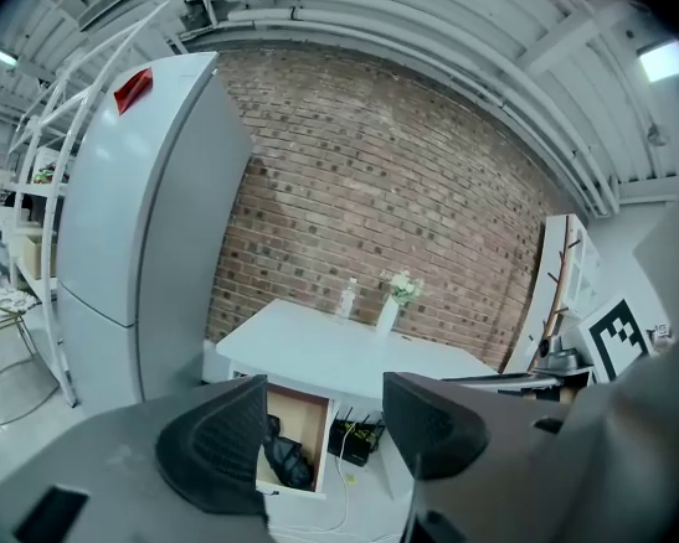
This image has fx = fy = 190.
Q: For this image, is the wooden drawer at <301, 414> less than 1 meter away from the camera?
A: Yes.
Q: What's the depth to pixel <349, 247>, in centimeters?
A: 92.9 centimeters.
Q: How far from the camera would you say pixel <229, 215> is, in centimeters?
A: 78.2 centimeters.
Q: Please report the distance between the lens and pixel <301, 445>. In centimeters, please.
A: 33.7 centimeters.
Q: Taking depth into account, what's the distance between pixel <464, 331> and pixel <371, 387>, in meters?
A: 0.954 meters.
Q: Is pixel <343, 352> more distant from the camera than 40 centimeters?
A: Yes.
